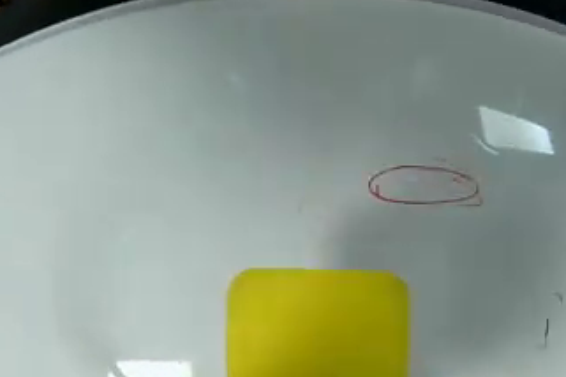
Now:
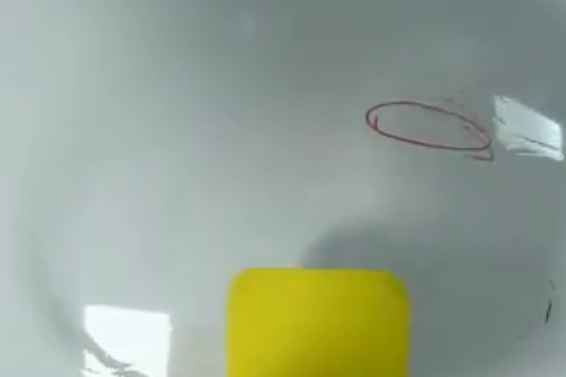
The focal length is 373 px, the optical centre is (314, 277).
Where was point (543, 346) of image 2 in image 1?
[546, 357]
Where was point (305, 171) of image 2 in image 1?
[323, 243]
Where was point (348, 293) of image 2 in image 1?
moved
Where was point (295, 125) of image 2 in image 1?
[308, 203]
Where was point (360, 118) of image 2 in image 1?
[363, 188]
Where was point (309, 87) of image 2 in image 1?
[315, 165]
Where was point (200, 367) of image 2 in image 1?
out of view
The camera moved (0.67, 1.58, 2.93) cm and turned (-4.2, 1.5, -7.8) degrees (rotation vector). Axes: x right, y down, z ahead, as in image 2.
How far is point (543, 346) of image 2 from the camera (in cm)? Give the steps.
In image 1: (546, 357)
Lens distortion: too large to triangulate
Depth by eye ≈ 16.9 cm
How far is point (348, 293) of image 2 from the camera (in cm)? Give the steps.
In image 1: it moved, so can't triangulate
Depth by eye ≈ 9.0 cm
